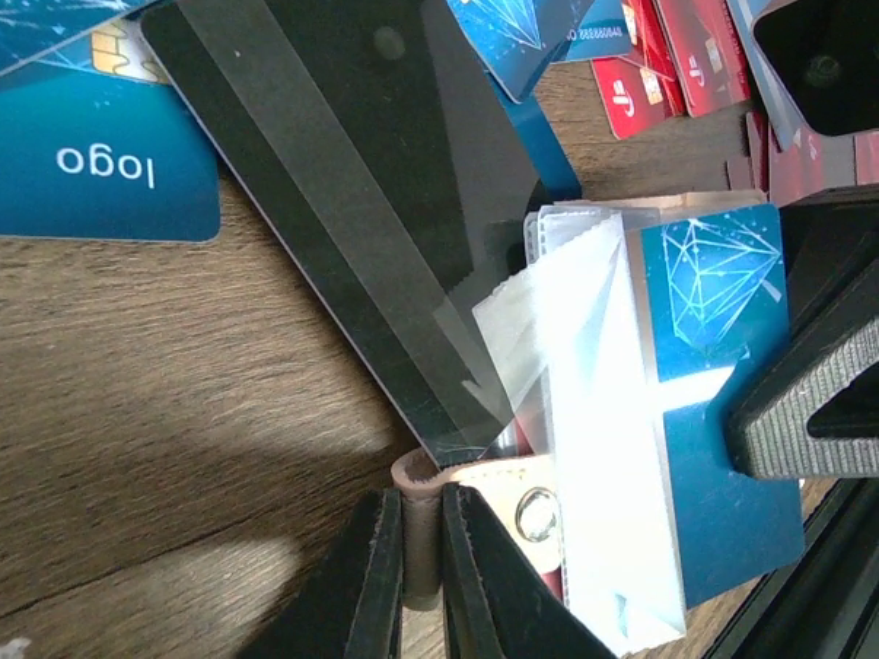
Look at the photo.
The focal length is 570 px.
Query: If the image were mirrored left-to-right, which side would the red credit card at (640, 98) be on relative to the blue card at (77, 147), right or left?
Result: Left.
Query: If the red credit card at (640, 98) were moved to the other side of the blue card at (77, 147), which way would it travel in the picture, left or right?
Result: Left.
